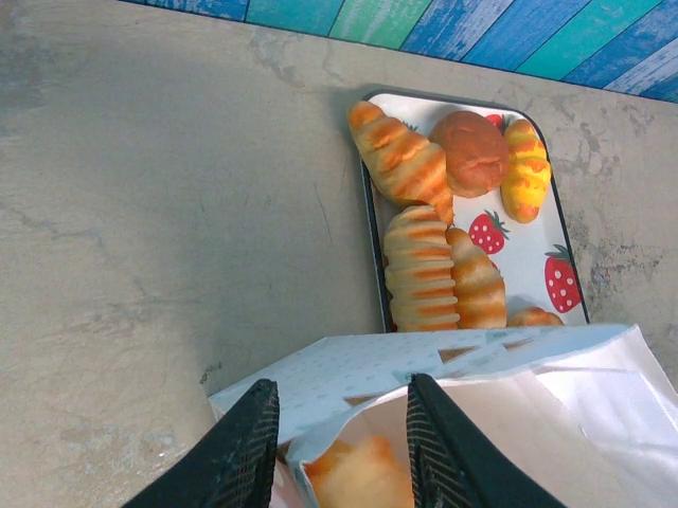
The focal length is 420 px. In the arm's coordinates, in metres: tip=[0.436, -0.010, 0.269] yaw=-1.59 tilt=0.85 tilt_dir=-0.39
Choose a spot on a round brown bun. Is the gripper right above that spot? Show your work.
Round brown bun: pixel (474, 145)
Where the gripper would land: (219, 389)
Offset right in the picture ≈ 0.228 m
Offset up in the picture ≈ 0.239 m
Picture right, in the arm's axes = (cos(yaw), sin(yaw)) = (cos(-1.59), sin(-1.59)) = (-0.019, -1.000)
Picture up, in the arm's axes = (-sin(yaw), cos(yaw)) = (1.000, -0.019)
Move = offset right × picture right + offset up × picture up = 0.228 × (-0.019, -1.000) + 0.239 × (1.000, -0.019) = (0.235, -0.233) m
Goal = tip + move = (0.436, -0.010) + (0.235, -0.233) = (0.671, -0.243) m
Length of the move = √(0.235² + (-0.233)²) = 0.331 m
Lined up (within 0.02 m)? 0.331 ≥ 0.02, so no
